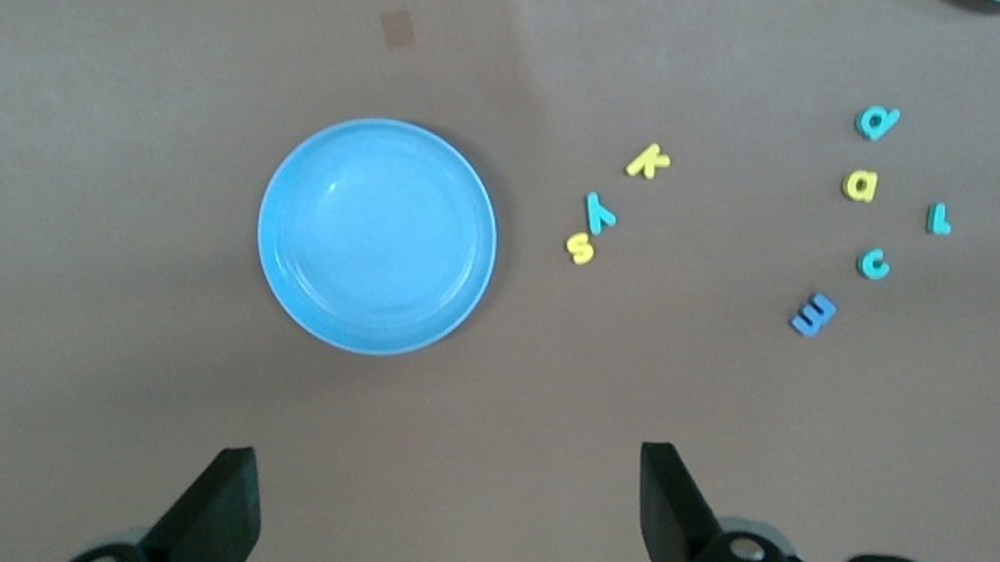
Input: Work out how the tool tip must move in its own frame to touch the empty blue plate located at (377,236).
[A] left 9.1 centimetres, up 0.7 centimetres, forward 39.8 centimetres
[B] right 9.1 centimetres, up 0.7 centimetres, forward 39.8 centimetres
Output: [A] left 9.1 centimetres, up 0.7 centimetres, forward 39.8 centimetres
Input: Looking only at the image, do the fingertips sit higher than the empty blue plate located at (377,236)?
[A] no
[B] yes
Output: [A] no
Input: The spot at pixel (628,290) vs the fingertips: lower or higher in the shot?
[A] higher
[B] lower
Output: [A] higher
